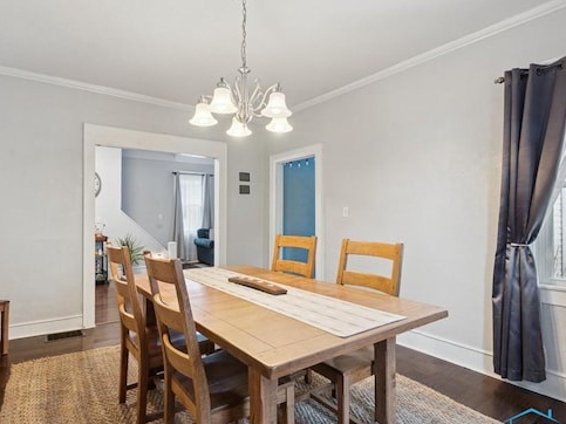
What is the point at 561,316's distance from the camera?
7.12ft

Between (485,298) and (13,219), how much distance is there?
389 cm

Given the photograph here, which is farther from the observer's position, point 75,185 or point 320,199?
point 320,199

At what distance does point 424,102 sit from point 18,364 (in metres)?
3.72

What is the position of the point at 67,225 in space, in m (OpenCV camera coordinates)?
(-2.08, 0.13, 3.12)

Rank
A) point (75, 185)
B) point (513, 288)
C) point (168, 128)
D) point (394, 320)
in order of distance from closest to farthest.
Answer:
1. point (394, 320)
2. point (513, 288)
3. point (75, 185)
4. point (168, 128)

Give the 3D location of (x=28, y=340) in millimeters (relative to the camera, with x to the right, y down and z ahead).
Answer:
(-2247, 1131, 2829)

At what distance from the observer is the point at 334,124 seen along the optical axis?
3.65 m

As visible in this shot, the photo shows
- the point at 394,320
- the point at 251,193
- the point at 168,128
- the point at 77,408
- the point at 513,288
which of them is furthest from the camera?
the point at 251,193

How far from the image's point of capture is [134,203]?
6847 mm

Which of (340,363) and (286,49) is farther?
(286,49)

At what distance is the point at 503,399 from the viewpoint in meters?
2.14

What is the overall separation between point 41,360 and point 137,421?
1.38 meters

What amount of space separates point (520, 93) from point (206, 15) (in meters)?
2.02

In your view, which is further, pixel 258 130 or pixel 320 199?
pixel 258 130

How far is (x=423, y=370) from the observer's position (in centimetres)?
253

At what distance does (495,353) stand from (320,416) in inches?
48.4

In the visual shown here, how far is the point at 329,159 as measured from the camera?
12.1 feet

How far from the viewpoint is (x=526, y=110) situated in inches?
85.2

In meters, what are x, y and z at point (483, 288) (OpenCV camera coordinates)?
(1.40, 0.54, 2.52)

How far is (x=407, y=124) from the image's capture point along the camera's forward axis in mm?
2994

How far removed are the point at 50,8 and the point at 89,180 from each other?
64.5 inches

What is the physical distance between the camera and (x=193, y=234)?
7703 millimetres
